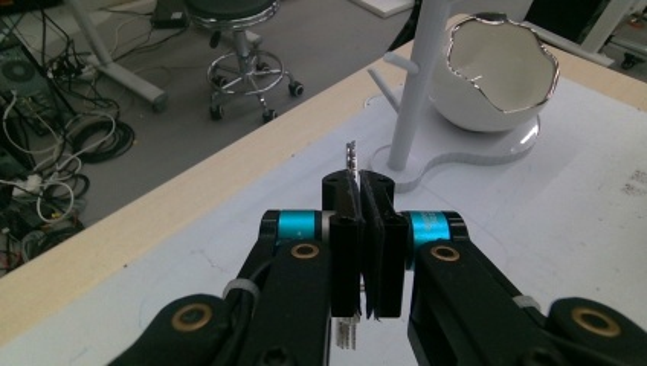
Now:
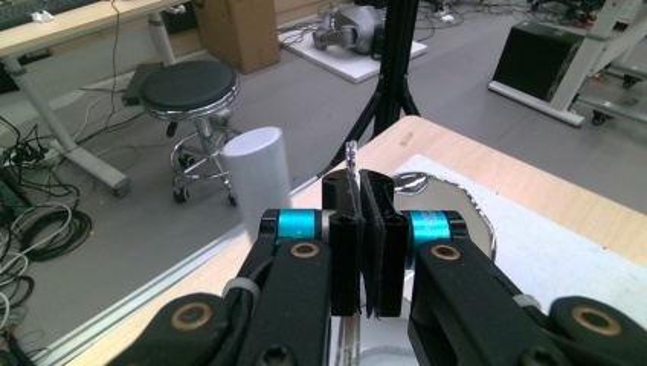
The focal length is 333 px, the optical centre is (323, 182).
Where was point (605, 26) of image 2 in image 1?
out of view
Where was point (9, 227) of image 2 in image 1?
[61, 132]
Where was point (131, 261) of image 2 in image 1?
[175, 167]
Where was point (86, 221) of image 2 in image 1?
[128, 132]
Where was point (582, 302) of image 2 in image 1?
on the gripper
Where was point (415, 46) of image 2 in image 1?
out of view
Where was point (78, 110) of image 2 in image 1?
[107, 31]
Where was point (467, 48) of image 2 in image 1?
out of view
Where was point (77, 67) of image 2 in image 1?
out of view
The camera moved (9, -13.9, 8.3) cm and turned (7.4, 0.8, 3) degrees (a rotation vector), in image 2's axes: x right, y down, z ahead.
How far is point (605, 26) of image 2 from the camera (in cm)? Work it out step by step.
In image 1: out of view, so can't triangulate
Depth ≈ 141.9 cm
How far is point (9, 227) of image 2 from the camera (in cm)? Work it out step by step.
In image 1: (61, 132)
Lens distortion: small
With the camera's turn undone = (61, 132) rotated by (-7.4, -0.8, -3) degrees = (54, 189)
Parallax in x = 54 − 9 = 45 px
Pixels from centre = 54 − 323 = -269 px
Depth = (focal length × move right − pixels from centre × move ahead) / parallax = (333 × 9 − (-269) × 8.3) / 45 = (2997 − (-2232.7)) / 45 = 5229.7 / 45 = 116.2 cm
